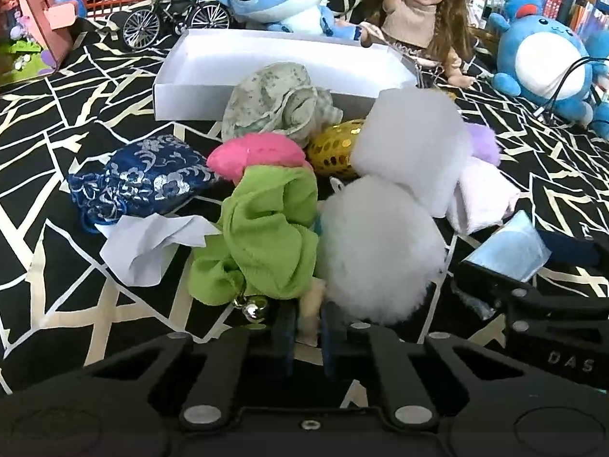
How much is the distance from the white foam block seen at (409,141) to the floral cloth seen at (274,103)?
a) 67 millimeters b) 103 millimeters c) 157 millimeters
b
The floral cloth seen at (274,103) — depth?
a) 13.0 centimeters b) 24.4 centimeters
b
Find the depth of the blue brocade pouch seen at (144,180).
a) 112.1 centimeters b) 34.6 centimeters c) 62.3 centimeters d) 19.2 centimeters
d
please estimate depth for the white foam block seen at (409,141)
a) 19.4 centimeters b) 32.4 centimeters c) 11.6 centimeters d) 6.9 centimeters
a
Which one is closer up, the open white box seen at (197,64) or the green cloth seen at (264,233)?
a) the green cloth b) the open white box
a
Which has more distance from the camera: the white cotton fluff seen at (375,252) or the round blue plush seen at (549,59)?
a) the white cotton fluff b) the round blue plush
b
